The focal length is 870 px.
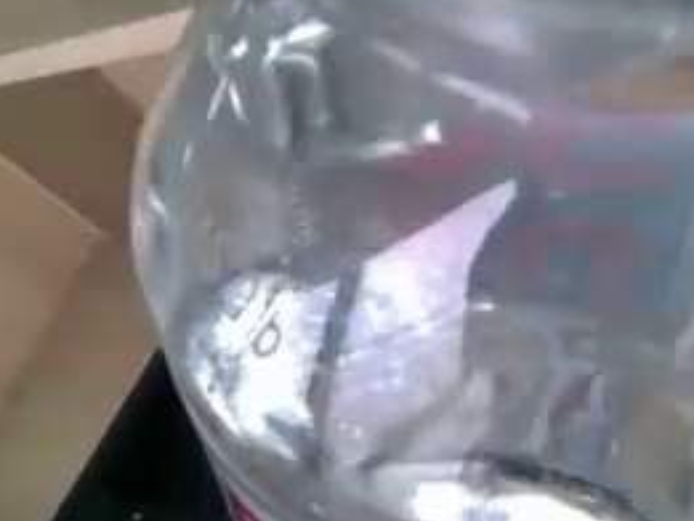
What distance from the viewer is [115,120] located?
940 mm

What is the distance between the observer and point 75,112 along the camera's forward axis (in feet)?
2.992

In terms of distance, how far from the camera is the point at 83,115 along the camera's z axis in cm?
91.6

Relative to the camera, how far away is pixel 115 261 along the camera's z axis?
0.956m

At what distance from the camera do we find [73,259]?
3.063ft

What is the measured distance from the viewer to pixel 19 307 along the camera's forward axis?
897mm

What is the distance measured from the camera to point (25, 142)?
0.879 m
